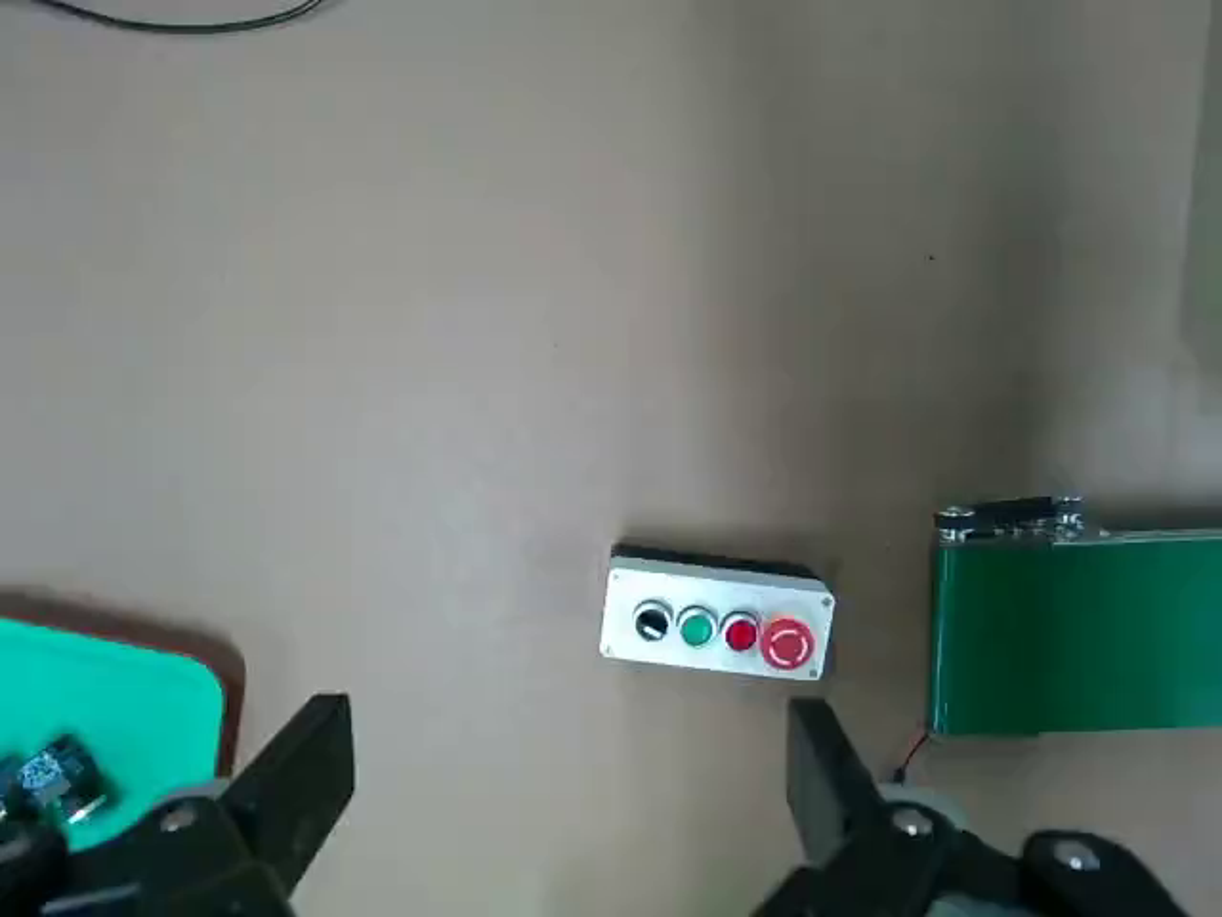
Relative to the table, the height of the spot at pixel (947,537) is 2.3 inches.
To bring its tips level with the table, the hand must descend 17.8 inches.
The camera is 23.5 inches above the table.
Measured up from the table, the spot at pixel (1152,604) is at 2.5 inches.
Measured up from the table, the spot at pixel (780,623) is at 3.2 inches.
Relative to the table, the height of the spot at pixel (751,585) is 2.5 inches.
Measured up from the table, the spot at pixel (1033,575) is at 2.5 inches.
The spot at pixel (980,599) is 2.5 inches above the table.
